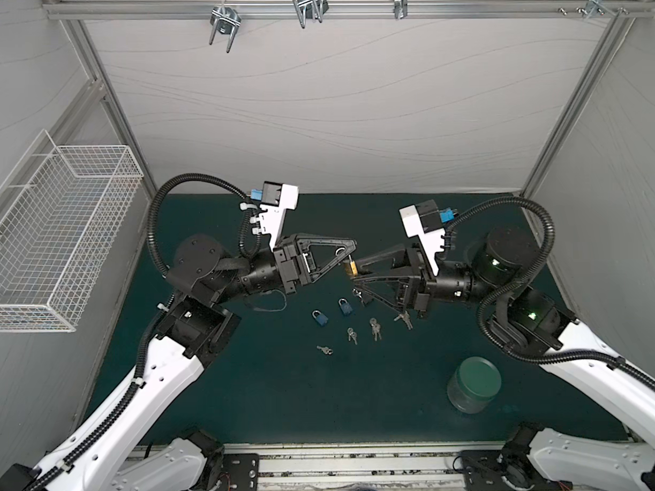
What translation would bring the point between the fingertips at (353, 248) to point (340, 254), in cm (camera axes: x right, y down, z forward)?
-1.8, 0.8, -0.2
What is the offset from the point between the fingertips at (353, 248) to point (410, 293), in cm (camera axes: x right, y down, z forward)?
7.1, 5.7, -3.3
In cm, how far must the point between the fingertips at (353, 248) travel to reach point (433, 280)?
11.3
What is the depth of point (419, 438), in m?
0.801
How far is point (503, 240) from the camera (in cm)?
47.4
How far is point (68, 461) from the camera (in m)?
0.397
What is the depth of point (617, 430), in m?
0.815
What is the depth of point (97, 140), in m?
0.977
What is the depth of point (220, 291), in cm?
49.2
